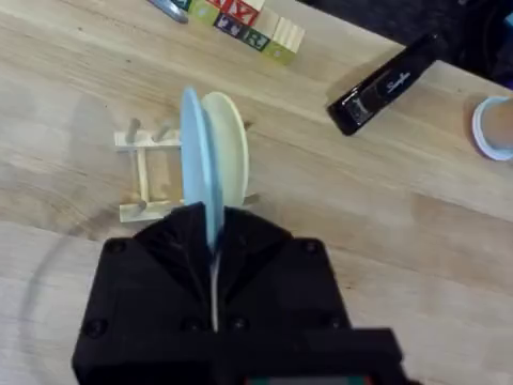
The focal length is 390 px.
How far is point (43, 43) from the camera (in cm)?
36.6
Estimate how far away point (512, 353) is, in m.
0.467
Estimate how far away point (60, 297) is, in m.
0.340
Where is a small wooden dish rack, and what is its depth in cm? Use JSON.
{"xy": [143, 183], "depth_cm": 36.5}
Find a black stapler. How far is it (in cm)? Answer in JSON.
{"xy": [388, 79], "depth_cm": 39.3}
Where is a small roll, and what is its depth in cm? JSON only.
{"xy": [502, 122], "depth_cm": 46.0}
